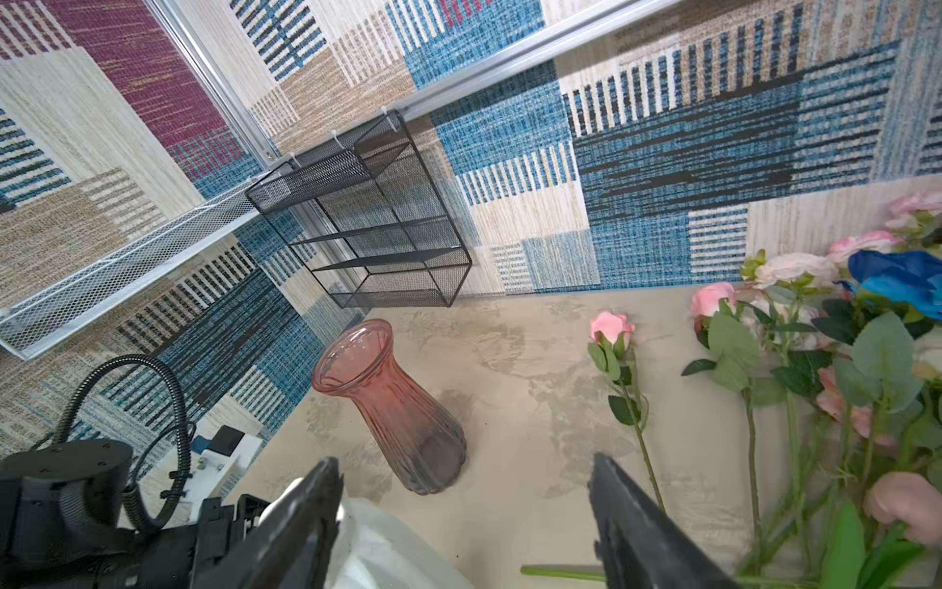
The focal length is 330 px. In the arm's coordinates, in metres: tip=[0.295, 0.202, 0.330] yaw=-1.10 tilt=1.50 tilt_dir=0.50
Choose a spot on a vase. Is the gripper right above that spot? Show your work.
Vase: pixel (417, 432)
Going straight down, the gripper lands: below the picture
Offset right in the picture ≈ -0.149 m
Offset up in the picture ≈ 0.206 m
Picture right, in the arm's axes = (cos(yaw), sin(yaw)) = (cos(-1.10), sin(-1.10)) = (0.454, -0.891)
Picture up, in the arm's axes = (-sin(yaw), cos(yaw)) = (0.891, 0.454)
Move = offset right × picture right + offset up × picture up = -0.149 × (0.454, -0.891) + 0.206 × (0.891, 0.454) = (0.116, 0.226) m
Target = tip + move = (0.295, 0.202) + (0.116, 0.226) = (0.411, 0.428) m
Length of the move = √(0.116² + 0.226²) = 0.254 m
Lined up (within 0.02 m)? 0.254 ≥ 0.02, so no
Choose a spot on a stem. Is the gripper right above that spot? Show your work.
Stem: pixel (747, 393)
Going straight down, the gripper lands: below the picture
Offset right in the picture ≈ 0.217 m
Offset up in the picture ≈ 0.195 m
Picture right, in the arm's axes = (cos(yaw), sin(yaw)) = (cos(-1.10), sin(-1.10)) = (0.454, -0.891)
Picture up, in the arm's axes = (-sin(yaw), cos(yaw)) = (0.891, 0.454)
Move = offset right × picture right + offset up × picture up = 0.217 × (0.454, -0.891) + 0.195 × (0.891, 0.454) = (0.272, -0.105) m
Target = tip + move = (0.295, 0.202) + (0.272, -0.105) = (0.567, 0.097) m
Length of the move = √(0.272² + (-0.105)²) = 0.292 m
Lined up (within 0.02 m)? 0.292 ≥ 0.02, so no
